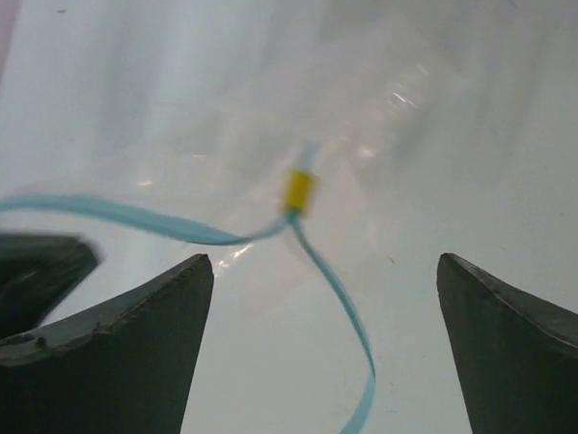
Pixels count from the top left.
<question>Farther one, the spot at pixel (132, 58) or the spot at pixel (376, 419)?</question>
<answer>The spot at pixel (132, 58)</answer>
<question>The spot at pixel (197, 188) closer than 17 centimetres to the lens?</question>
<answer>No</answer>
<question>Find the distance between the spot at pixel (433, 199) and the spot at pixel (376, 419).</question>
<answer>Around 15.6 centimetres</answer>
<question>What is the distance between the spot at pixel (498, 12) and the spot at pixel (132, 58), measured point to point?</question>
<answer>Around 34.4 centimetres</answer>
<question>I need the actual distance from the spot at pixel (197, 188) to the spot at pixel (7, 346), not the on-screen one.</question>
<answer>Around 30.6 centimetres</answer>
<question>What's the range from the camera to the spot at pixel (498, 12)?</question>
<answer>Around 25.5 centimetres</answer>
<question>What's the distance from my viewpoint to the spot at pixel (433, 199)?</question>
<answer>Around 27.0 centimetres</answer>
